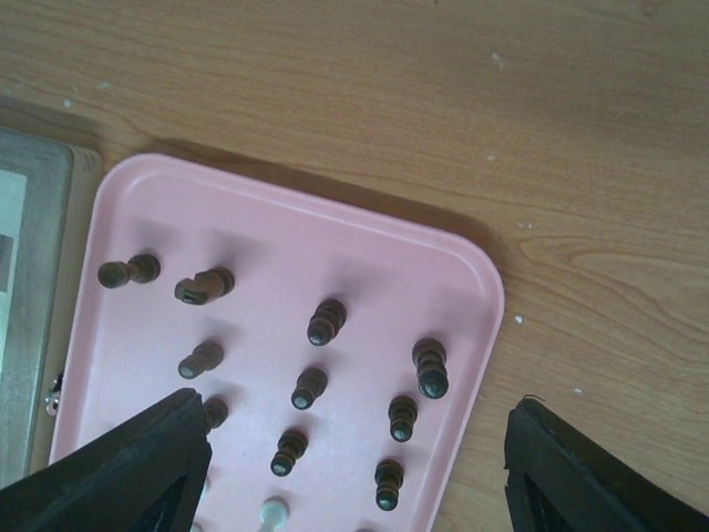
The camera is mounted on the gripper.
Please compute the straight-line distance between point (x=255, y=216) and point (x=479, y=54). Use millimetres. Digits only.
139
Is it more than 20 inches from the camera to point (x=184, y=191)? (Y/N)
N
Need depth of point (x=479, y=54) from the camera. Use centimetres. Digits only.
21.0
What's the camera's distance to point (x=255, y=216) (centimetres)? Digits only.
23.2
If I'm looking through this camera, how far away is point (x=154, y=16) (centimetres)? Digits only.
22.9
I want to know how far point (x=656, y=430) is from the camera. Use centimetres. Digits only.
21.9
